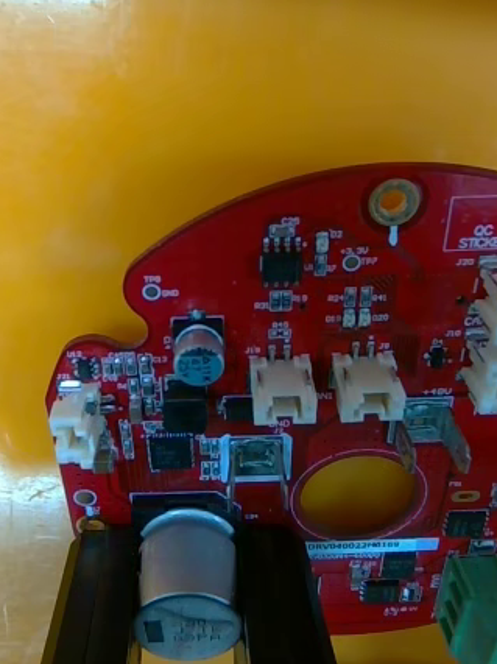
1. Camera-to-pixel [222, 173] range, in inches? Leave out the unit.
3.3
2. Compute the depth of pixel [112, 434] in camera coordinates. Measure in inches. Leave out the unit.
3.7
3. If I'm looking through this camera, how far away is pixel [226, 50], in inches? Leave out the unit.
3.0
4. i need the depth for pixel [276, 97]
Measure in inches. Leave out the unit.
3.1
